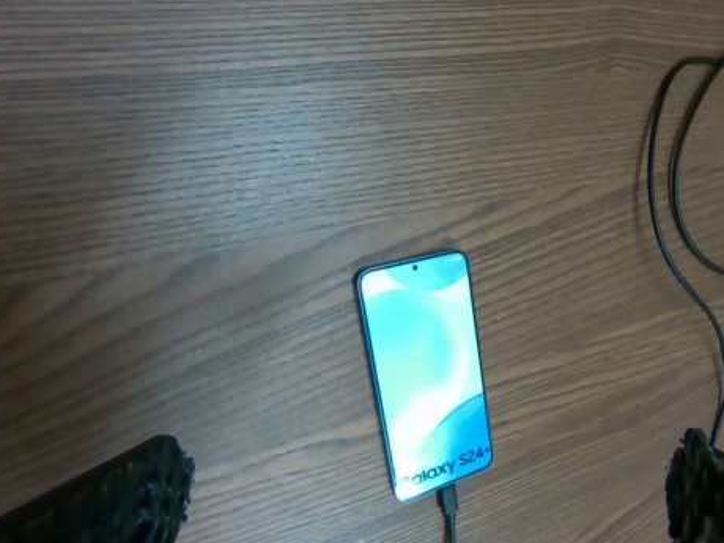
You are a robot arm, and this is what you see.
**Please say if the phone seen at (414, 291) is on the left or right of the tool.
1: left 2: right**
1

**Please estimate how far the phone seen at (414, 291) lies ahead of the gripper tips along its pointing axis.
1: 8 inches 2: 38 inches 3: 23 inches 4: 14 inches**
1

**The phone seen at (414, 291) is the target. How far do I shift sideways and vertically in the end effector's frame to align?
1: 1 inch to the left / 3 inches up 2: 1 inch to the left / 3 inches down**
2

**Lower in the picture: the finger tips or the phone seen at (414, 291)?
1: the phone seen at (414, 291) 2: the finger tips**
2

